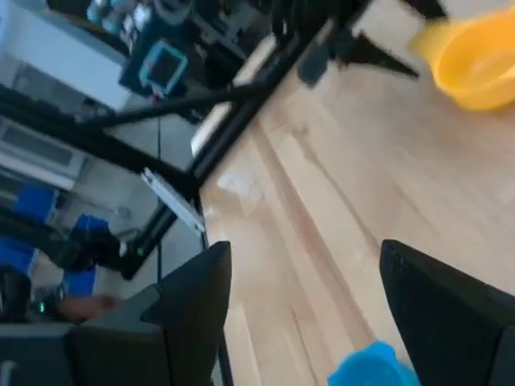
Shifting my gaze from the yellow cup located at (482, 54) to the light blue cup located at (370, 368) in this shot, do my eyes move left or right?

left

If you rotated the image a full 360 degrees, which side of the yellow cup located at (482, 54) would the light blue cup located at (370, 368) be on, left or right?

left

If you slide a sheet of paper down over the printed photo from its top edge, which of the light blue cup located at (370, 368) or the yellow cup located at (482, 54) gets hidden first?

the yellow cup

